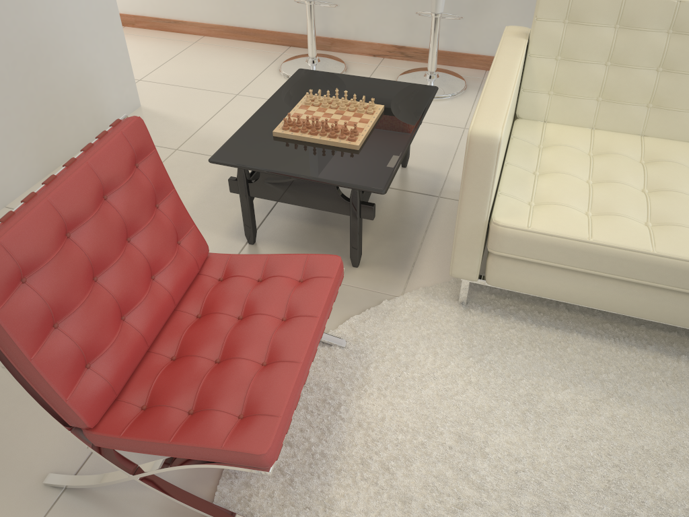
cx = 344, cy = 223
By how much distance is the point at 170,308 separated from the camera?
1.71 metres

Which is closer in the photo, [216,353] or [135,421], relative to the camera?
[135,421]

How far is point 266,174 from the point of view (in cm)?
226

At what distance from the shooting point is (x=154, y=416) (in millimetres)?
1443

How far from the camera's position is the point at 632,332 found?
209 centimetres

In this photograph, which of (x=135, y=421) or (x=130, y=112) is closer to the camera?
(x=135, y=421)

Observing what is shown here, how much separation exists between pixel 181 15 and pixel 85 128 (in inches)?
66.4

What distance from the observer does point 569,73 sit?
2309 mm

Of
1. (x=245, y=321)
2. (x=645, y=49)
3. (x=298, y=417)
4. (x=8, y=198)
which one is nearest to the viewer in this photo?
(x=245, y=321)

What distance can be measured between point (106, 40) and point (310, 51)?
1261 mm

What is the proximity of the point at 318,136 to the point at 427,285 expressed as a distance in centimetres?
72

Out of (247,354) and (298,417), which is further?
(298,417)

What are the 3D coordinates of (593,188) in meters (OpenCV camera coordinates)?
(0.85, -0.12, 2.04)

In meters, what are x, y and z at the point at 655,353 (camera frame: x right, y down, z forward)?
(1.05, 0.44, 2.01)

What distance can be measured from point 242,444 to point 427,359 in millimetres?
844

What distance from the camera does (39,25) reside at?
2724mm

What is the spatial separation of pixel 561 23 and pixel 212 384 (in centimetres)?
182

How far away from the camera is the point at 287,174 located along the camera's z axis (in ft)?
7.10

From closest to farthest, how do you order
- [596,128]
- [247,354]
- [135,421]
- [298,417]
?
[135,421], [247,354], [298,417], [596,128]

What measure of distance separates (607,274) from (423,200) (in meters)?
1.04

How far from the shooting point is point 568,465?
66.6 inches

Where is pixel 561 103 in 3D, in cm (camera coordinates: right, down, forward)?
(86, -47, 236)

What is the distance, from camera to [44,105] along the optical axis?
9.33 feet
